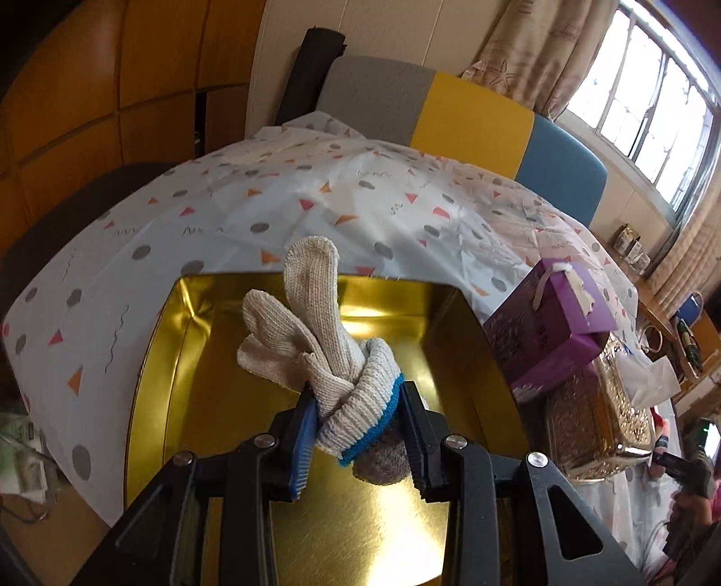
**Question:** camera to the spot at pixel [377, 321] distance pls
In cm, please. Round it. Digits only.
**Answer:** 28

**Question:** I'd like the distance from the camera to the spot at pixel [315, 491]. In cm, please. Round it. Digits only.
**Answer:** 16

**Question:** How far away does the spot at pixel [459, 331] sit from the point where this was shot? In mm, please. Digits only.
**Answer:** 263

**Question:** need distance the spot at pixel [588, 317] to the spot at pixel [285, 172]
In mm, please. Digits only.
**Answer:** 490

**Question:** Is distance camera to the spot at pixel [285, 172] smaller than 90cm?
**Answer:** Yes.

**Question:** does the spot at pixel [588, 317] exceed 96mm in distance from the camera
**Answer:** Yes.

